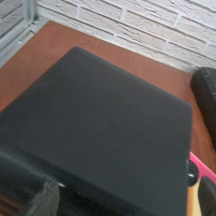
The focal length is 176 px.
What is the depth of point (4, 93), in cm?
37.3
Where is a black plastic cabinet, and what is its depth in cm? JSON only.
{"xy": [87, 125], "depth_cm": 15.5}
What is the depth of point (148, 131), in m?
0.176
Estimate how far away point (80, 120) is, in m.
0.156
